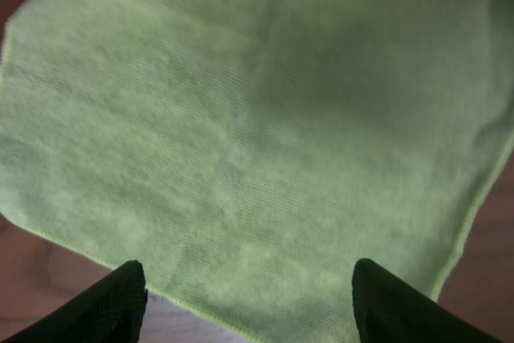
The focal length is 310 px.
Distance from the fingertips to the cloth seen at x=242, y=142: 105 millimeters.
